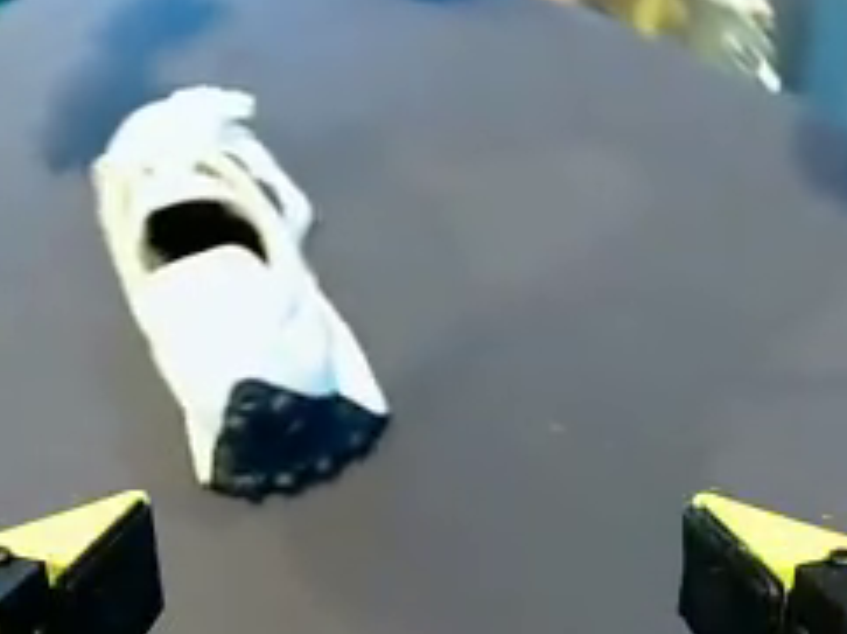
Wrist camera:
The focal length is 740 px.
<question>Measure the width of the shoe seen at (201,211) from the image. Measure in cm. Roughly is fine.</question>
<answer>8 cm.</answer>
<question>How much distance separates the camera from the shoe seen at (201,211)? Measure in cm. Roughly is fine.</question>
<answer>34 cm.</answer>
